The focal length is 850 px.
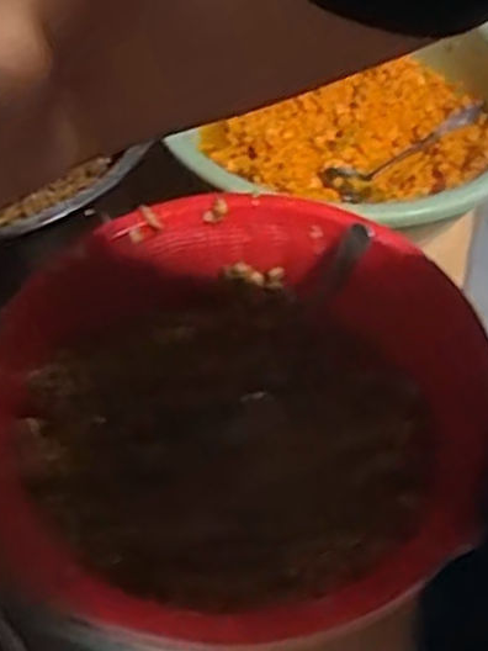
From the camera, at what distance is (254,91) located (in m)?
0.31

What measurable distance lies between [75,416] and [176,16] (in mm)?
374

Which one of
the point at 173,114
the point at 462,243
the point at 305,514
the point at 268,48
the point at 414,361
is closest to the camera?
the point at 268,48

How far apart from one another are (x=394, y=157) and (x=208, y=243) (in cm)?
25.5

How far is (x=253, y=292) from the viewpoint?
67.0cm

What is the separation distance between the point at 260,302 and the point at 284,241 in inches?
2.01

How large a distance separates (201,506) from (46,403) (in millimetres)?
127

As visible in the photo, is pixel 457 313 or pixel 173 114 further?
pixel 457 313

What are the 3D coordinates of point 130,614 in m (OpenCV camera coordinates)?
(-0.059, 0.149, 0.455)

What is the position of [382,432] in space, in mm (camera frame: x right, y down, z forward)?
(92, 70, 570)

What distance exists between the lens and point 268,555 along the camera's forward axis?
0.52m

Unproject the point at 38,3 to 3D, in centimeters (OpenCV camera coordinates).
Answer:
(-7.3, -11.5, 29.7)

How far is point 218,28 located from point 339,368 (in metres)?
0.36

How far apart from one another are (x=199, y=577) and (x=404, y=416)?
171mm

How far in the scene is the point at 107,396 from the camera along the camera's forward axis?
0.62 meters

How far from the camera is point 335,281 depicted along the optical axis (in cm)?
63.3

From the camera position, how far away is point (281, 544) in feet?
1.72

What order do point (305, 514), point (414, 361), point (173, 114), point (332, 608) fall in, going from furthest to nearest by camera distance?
point (414, 361) → point (305, 514) → point (332, 608) → point (173, 114)

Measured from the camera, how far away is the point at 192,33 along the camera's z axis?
28.3 cm

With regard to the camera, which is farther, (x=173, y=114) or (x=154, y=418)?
(x=154, y=418)

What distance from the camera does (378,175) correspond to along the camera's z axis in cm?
80.5

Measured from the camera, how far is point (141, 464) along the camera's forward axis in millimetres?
586

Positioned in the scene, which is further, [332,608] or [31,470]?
[31,470]
